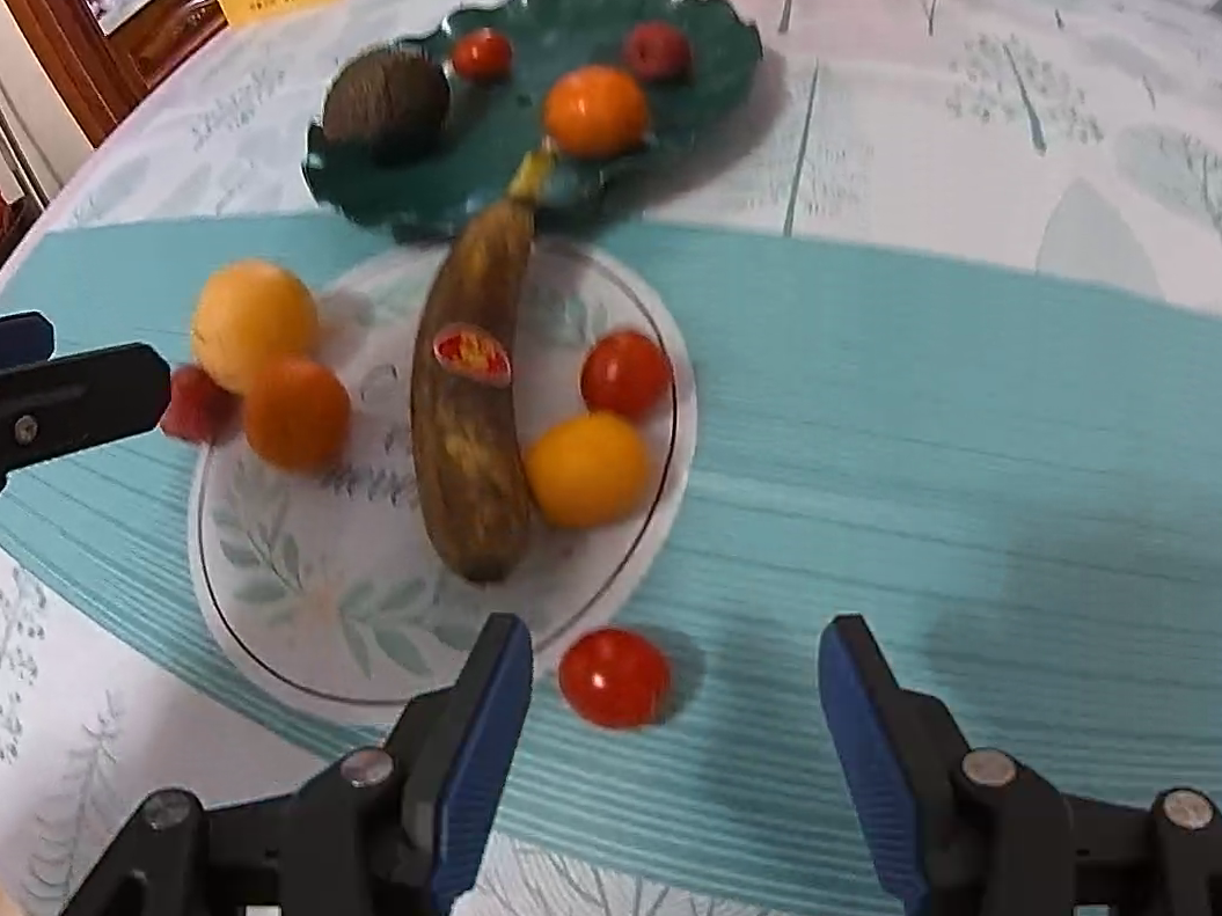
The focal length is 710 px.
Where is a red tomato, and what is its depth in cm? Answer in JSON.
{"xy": [616, 681], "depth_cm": 16.5}
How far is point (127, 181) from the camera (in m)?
0.408
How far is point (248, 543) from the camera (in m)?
0.223
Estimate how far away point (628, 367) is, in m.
0.213
